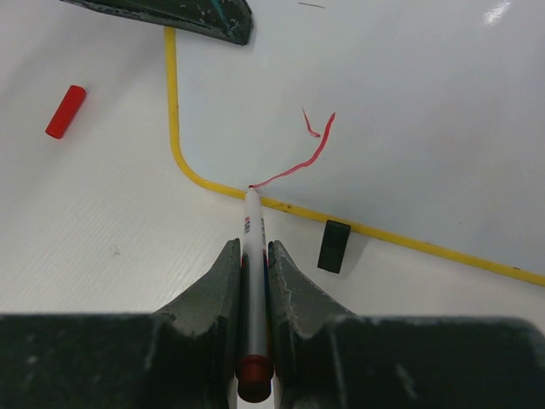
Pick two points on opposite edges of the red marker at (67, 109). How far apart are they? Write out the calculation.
True size ≈ 4.5 cm
Edge pixels: (52, 137), (80, 87)
Size in pixels = √((80 − 52)² + (137 − 87)²) = 57 px
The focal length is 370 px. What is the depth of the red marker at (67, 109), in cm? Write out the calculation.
Depth = focal length × true size / size in pixels = 370 × 4.5 / 57 = 29.2 cm
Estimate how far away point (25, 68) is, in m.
0.305
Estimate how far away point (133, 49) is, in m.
0.298
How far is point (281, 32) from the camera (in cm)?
17.1
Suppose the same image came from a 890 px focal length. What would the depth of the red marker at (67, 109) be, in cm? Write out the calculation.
Depth = focal length × true size / size in pixels = 890 × 4.5 / 57 = 70.3 cm
